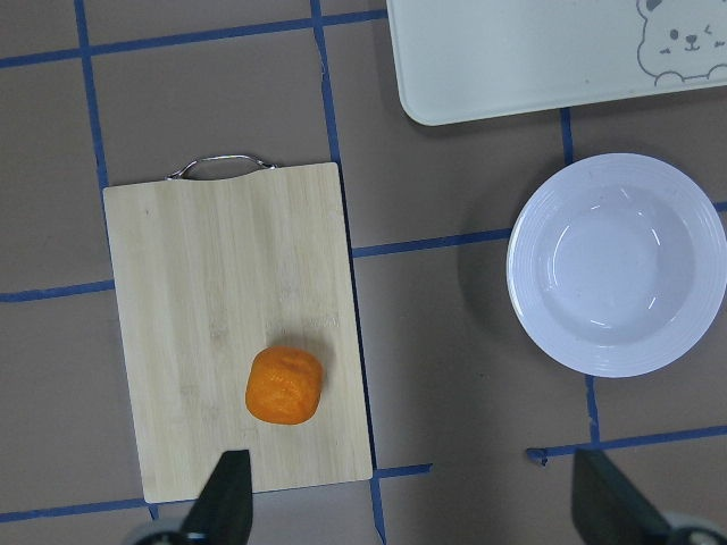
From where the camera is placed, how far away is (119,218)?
541mm

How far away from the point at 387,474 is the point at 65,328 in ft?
1.225

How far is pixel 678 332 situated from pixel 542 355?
5.32 inches

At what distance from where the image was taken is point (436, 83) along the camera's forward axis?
0.537 m

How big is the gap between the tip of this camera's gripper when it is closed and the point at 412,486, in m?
0.440

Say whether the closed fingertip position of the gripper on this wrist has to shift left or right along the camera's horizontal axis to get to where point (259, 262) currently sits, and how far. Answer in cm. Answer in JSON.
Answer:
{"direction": "left", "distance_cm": 12.3}

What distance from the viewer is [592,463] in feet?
0.442

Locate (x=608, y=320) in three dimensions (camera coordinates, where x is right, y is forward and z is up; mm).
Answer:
(251, 546, -48)

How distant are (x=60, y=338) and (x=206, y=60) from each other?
1.073 ft

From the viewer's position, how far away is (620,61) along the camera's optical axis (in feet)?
1.765

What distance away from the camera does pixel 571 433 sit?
563 mm

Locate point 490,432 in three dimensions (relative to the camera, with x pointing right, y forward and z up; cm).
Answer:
(13.2, 56.2, -16.8)

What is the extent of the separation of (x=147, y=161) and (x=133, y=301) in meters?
0.145

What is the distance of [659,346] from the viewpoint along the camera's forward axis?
1.747 ft

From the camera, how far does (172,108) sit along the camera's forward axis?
21.26 inches

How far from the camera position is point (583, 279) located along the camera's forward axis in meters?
0.546

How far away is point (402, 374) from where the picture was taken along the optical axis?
21.96 inches

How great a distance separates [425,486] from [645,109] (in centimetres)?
45.8

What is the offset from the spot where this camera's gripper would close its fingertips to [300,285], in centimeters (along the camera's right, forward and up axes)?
(-8.1, 38.3, 4.6)

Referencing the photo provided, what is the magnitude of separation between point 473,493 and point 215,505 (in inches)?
19.92

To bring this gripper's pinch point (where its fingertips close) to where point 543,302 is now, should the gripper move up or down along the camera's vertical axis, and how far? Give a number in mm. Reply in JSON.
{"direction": "up", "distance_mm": 29}

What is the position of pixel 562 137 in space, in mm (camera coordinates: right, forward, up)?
(203, 544, 141)
